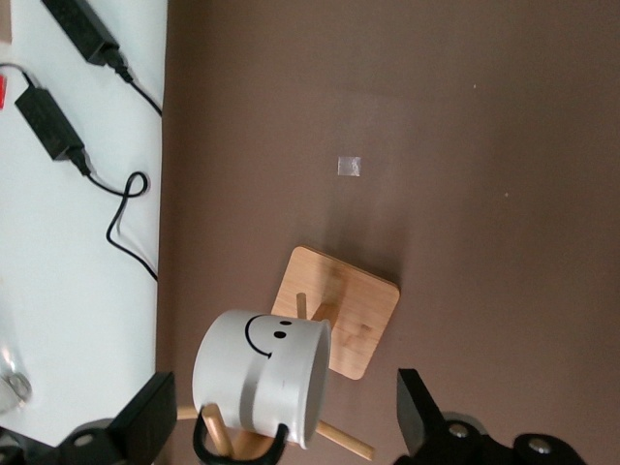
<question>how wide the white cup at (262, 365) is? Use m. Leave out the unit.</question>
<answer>0.096</answer>
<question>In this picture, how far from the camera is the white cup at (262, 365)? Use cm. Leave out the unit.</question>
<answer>24.2</answer>
